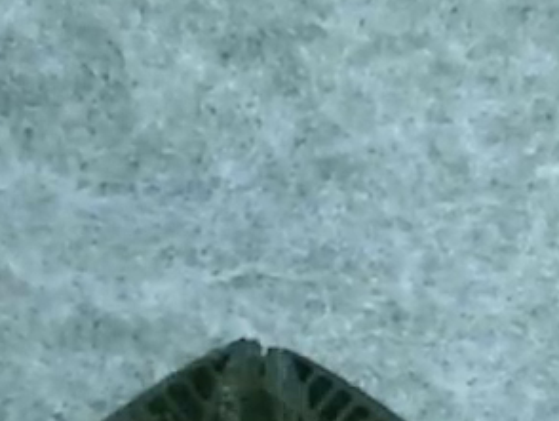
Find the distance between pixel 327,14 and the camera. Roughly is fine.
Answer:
14 centimeters
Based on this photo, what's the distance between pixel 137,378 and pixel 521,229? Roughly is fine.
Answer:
7 centimeters
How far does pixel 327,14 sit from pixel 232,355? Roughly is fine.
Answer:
6 centimeters
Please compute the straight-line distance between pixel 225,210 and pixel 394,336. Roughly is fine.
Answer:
3 centimeters
